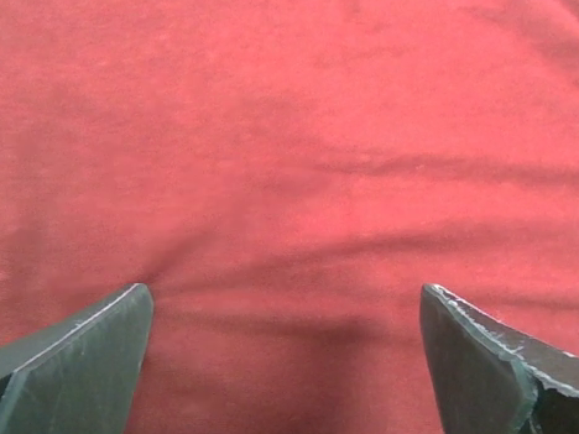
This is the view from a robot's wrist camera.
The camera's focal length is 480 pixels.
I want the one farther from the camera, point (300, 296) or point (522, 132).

point (522, 132)

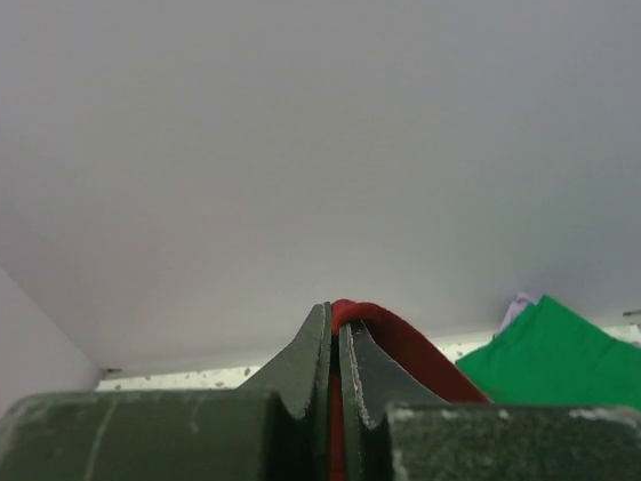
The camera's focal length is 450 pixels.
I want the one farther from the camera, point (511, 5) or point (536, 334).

point (536, 334)

